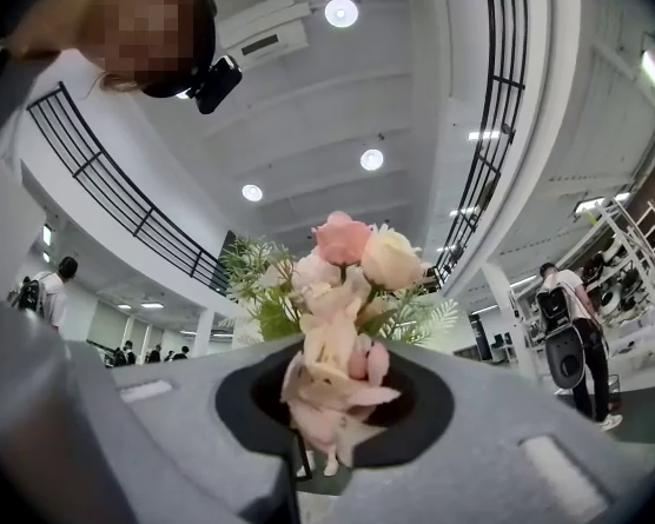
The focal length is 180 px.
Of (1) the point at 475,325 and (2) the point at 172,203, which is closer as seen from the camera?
(2) the point at 172,203

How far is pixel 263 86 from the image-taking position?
3.003 m

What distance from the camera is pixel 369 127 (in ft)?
13.308

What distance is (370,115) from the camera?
12.337 ft

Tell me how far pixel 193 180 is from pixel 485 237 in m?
7.049

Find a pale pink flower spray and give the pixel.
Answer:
(329, 389)

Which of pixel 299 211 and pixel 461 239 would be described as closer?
pixel 461 239

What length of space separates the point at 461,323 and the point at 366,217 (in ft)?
17.463

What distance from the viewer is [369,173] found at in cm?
537.8

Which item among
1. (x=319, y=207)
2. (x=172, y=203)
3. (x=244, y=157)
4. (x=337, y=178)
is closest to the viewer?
(x=172, y=203)

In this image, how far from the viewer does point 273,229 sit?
24.011 feet

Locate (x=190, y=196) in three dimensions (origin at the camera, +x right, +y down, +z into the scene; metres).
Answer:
(-3.774, -1.720, 4.003)

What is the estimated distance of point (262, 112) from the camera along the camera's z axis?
3555 mm

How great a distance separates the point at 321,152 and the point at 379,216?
11.396 feet

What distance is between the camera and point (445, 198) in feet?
18.131

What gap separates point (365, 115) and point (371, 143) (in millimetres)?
842

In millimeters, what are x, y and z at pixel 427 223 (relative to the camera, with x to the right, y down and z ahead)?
(3467, -1313, 5594)

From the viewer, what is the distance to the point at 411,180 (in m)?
5.392
